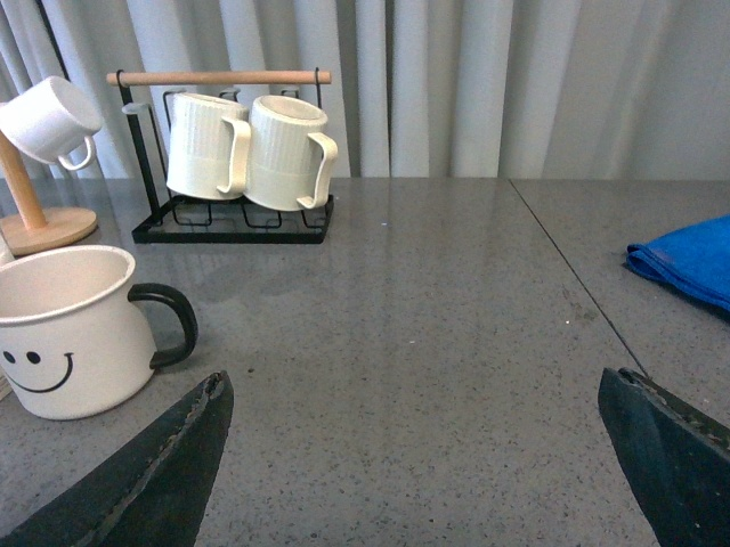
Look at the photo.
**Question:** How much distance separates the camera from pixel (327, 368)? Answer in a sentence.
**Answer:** Looking through the camera, pixel (327, 368) is about 33 centimetres away.

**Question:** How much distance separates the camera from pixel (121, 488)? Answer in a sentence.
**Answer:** Looking through the camera, pixel (121, 488) is about 7 centimetres away.

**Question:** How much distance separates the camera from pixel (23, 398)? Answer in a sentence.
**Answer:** Looking through the camera, pixel (23, 398) is about 28 centimetres away.

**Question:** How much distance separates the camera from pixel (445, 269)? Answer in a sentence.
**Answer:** Looking through the camera, pixel (445, 269) is about 46 centimetres away.

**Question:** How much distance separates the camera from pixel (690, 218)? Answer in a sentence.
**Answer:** Looking through the camera, pixel (690, 218) is about 57 centimetres away.

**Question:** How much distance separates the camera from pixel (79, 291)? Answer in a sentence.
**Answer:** Looking through the camera, pixel (79, 291) is about 33 centimetres away.

